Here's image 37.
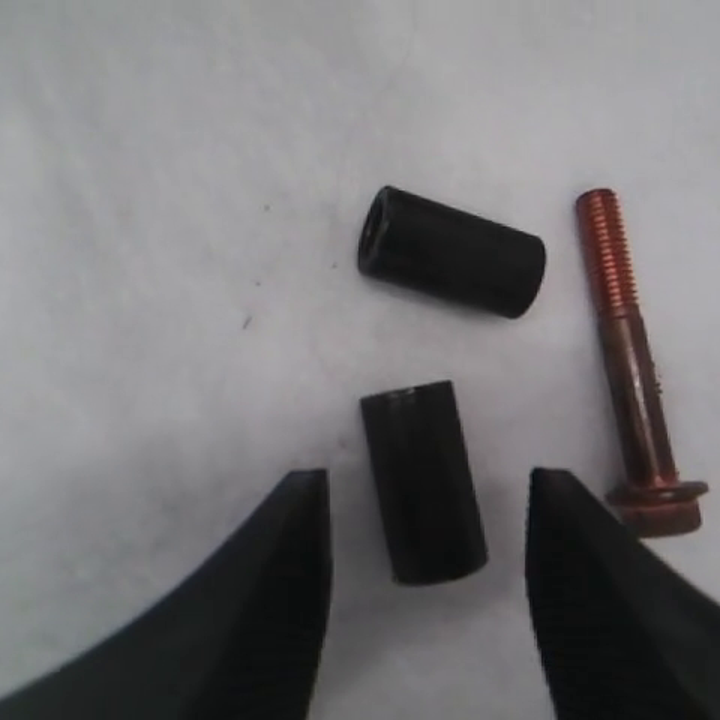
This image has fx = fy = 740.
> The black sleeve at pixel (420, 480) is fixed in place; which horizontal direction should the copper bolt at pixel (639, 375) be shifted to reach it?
left
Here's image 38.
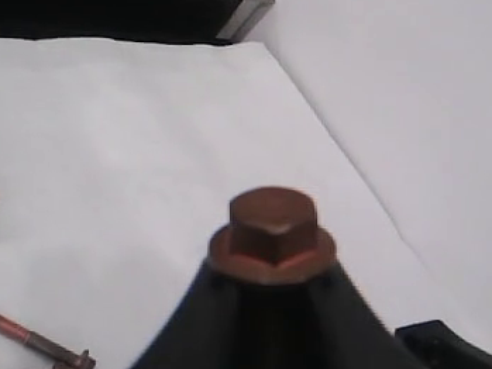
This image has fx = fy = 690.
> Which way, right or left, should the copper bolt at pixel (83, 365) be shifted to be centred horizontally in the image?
right
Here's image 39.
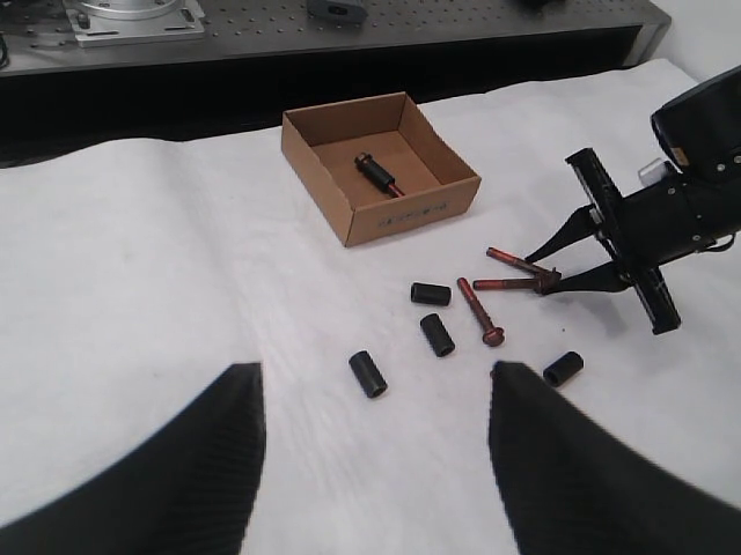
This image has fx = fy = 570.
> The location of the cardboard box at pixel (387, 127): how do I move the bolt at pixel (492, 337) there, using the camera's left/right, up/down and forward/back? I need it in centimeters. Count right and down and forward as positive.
(-8.4, -21.2, +15.7)
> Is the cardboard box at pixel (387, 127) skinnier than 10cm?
No
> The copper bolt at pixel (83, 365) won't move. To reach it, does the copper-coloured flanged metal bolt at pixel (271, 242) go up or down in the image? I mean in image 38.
down
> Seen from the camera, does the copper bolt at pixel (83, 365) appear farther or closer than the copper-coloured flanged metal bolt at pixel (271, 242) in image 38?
farther
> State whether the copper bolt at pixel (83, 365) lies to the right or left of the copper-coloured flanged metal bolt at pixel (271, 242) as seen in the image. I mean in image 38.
left
